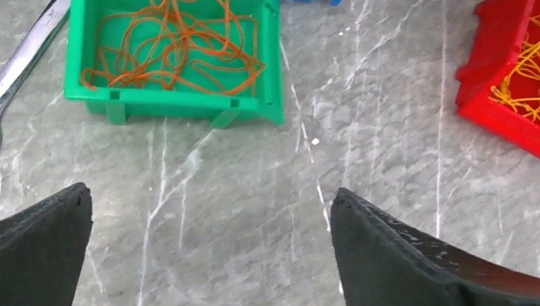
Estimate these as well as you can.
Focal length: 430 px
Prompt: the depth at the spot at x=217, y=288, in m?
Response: 0.376

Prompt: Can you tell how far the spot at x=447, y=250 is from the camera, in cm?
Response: 9.5

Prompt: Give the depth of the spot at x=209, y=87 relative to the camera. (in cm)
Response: 40.1

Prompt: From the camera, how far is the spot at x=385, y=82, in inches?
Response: 18.3

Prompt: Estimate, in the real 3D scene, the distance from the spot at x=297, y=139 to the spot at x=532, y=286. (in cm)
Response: 35.1

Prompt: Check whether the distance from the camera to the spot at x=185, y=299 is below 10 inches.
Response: No

